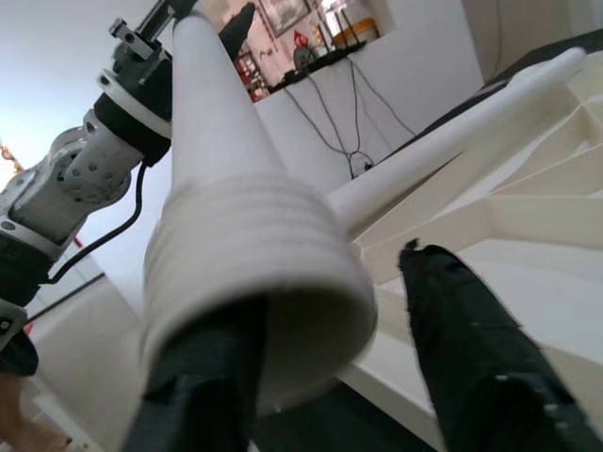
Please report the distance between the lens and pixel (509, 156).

Roughly 38.6 centimetres from the viewpoint.

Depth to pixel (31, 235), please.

Its depth is about 27.0 centimetres.

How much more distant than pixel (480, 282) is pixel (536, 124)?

Close to 31.8 centimetres.

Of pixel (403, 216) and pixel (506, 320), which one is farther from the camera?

Pixel (403, 216) is the farther one.

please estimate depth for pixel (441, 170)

Around 35.4 centimetres.

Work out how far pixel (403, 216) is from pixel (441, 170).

That's roughly 6.0 centimetres.

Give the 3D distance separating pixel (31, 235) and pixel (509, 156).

42.7 centimetres

